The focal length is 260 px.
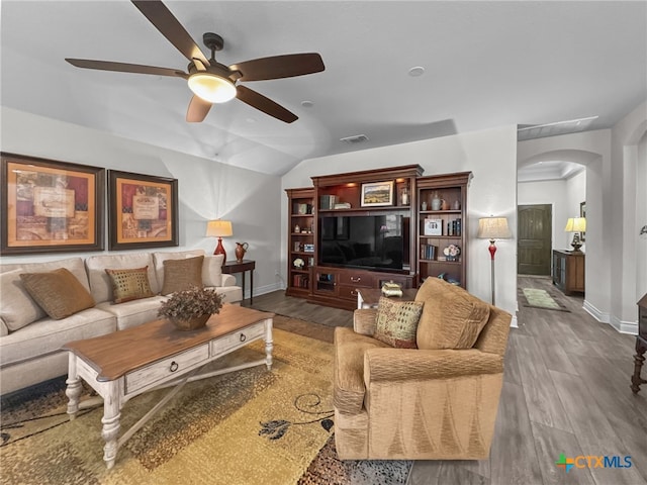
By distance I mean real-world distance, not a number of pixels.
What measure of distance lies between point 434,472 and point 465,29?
112 inches

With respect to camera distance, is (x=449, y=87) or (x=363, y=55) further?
(x=449, y=87)

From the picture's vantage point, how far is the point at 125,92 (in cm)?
272

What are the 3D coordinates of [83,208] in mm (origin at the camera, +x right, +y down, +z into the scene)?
(-2819, -398, 3006)

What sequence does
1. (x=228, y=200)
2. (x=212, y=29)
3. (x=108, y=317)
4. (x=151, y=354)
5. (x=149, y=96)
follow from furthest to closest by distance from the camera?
1. (x=228, y=200)
2. (x=149, y=96)
3. (x=108, y=317)
4. (x=212, y=29)
5. (x=151, y=354)

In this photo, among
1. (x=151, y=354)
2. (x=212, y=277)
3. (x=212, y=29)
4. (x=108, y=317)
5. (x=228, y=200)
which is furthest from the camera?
(x=228, y=200)

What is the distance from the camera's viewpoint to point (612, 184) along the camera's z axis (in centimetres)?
354

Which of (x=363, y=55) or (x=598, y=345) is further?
(x=598, y=345)

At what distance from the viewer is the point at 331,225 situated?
15.0 feet

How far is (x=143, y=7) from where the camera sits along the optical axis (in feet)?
4.03

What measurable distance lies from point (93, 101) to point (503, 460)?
15.1 ft

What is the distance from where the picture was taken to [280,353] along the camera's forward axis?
2.63 meters

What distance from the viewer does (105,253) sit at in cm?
322

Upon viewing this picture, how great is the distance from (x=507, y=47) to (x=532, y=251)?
6843 mm

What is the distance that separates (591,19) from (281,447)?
346 centimetres

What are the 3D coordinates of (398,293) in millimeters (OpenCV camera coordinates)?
(731, 495, 2484)

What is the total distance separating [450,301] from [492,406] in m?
0.54

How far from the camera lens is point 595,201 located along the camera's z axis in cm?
395

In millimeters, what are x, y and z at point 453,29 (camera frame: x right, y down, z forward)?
(947, -1552, 1867)

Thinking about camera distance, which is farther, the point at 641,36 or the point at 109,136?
the point at 109,136

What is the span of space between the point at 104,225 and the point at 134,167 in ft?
2.84

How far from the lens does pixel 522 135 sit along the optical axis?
3.87 metres

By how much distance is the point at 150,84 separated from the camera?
8.49 feet
